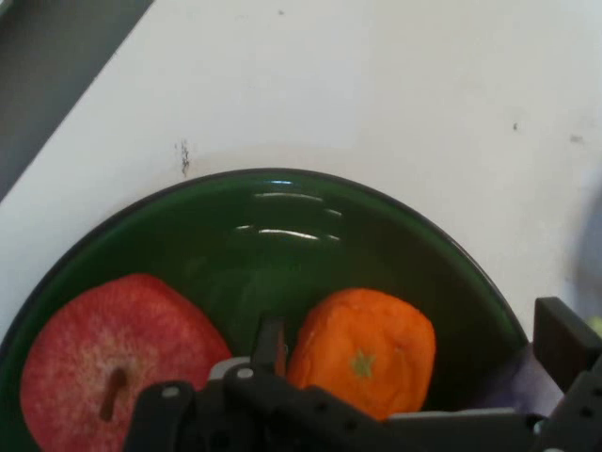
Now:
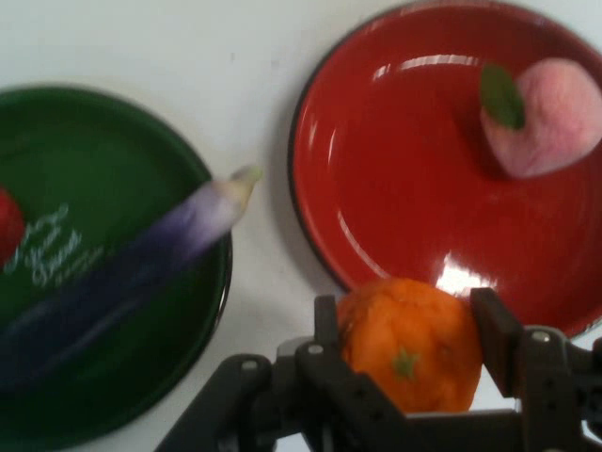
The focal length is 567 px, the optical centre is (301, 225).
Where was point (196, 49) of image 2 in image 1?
[461, 117]
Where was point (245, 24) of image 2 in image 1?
[532, 83]
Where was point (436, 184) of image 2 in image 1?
out of view
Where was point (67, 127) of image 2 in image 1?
[291, 228]
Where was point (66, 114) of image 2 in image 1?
[294, 211]
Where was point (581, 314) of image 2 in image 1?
out of view
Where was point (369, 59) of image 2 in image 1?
out of view
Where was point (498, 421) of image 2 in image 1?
on the gripper
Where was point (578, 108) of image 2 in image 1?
out of view
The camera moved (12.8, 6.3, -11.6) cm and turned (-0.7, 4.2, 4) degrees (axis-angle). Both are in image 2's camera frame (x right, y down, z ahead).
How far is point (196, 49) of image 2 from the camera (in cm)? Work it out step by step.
In image 1: (461, 117)
Lens distortion: small
Corrected for the turn = (461, 117) rotated by (0.7, -4.2, -4) degrees = (409, 102)
Parallax in x = 409 − 196 = 213 px
Pixels from centre = 409 − 301 = 108 px
Depth = (focal length × move right − pixels from centre × move ahead) / parallax = (567 × 12.8 − 108 × (-11.6)) / 213 = (7257.6 − (-1252.8)) / 213 = 8510.4 / 213 = 40.0 cm
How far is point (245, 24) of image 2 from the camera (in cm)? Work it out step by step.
In image 1: (532, 83)
Lens distortion: small
Corrected for the turn = (532, 83) rotated by (0.7, -4.2, -4) degrees = (475, 65)
Parallax in x = 475 − 245 = 230 px
Pixels from centre = 475 − 301 = 174 px
Depth = (focal length × move right − pixels from centre × move ahead) / parallax = (567 × 12.8 − 174 × (-11.6)) / 230 = (7257.6 − (-2018.4)) / 230 = 9276 / 230 = 40.3 cm
